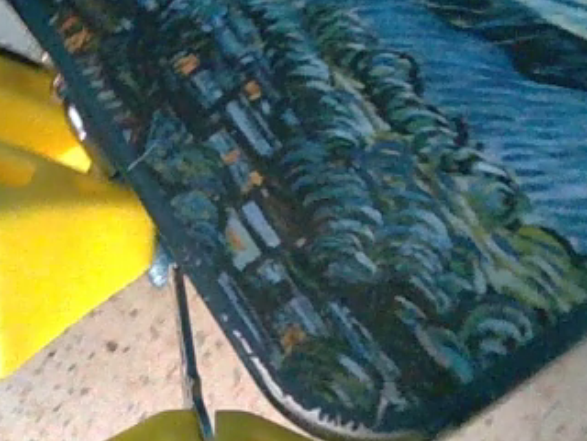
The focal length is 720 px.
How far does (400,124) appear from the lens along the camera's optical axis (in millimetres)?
87

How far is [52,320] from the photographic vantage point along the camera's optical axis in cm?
12.1

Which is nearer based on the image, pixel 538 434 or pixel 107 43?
pixel 107 43

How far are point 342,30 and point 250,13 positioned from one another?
1.3 centimetres

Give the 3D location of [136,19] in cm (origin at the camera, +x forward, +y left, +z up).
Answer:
(10.1, 2.3, 2.9)

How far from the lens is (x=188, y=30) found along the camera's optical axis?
0.098 meters

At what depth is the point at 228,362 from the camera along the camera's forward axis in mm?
196

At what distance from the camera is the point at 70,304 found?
123 millimetres

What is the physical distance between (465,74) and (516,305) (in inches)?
1.06

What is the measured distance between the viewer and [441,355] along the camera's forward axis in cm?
8.1

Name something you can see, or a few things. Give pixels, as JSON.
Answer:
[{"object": "key", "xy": [188, 351]}]

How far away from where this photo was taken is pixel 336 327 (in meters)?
0.084

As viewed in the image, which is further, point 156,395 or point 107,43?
point 156,395

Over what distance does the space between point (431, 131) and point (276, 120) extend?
19mm

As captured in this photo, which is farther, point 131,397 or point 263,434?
point 131,397

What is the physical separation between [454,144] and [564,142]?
1.1cm

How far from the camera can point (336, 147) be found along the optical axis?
0.088 m

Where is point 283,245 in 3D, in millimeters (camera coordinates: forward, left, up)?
(88, 1, -3)
